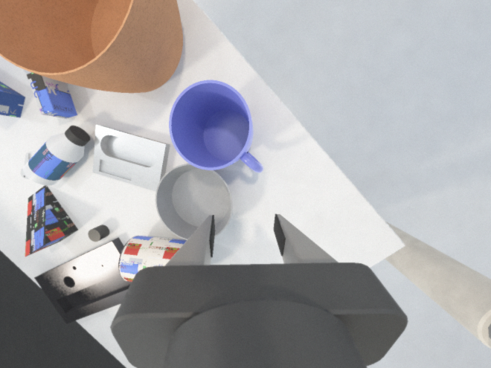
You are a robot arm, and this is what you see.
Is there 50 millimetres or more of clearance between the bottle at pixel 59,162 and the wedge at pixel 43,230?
No
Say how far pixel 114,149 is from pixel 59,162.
81 millimetres
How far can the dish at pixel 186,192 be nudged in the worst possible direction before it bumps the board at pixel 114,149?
15 millimetres
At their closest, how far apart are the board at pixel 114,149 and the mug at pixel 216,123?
54 millimetres
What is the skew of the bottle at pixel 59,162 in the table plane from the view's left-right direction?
36°
